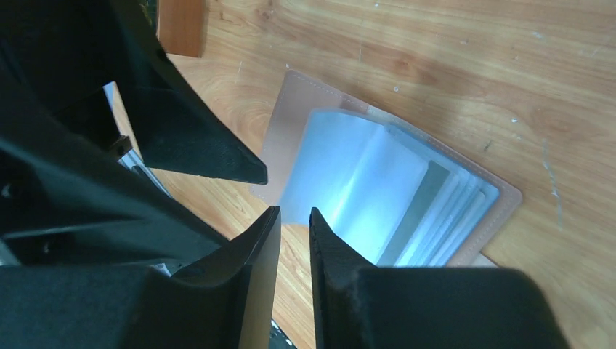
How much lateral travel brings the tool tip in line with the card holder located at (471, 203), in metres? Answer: Around 0.097 metres to the right.
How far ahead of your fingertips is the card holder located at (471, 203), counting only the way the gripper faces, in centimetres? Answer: Around 1.5 centimetres to go.
